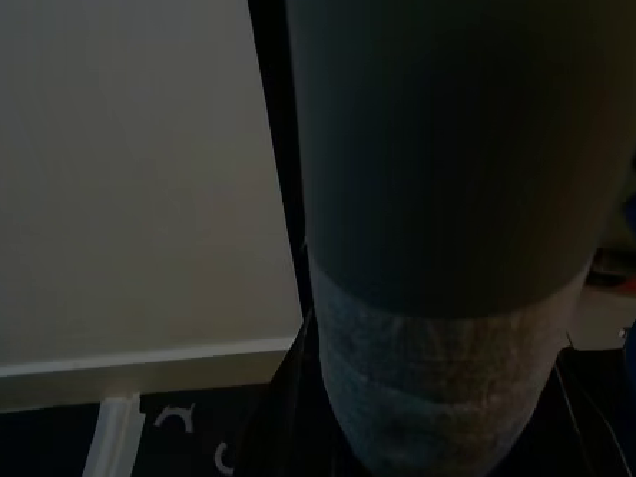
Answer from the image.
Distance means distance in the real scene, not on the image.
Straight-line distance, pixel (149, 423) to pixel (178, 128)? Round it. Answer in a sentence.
distance from pixel (149, 423) to pixel (178, 128) is roughly 49 cm
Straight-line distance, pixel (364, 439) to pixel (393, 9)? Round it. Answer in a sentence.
The estimated distance from pixel (393, 9) to pixel (364, 439) is 4 cm.
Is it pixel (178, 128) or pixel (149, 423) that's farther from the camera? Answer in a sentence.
Depth comparison of pixel (178, 128) and pixel (149, 423): the farther is pixel (149, 423).
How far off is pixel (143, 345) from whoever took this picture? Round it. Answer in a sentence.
The camera sees pixel (143, 345) at a depth of 88 cm.
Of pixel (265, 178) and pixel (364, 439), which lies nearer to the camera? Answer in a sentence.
Measured from the camera, the closer of pixel (265, 178) and pixel (364, 439) is pixel (364, 439).
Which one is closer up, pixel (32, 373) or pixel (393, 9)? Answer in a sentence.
Looking at pixel (32, 373) and pixel (393, 9), what sits nearer the lens is pixel (393, 9).
